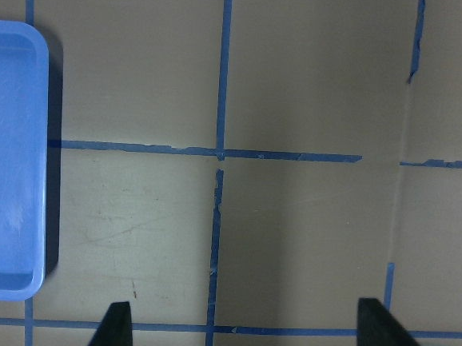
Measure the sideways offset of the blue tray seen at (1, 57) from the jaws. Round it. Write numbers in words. Twenty-seven centimetres left
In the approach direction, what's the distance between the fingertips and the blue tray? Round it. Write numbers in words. Thirty-one centimetres
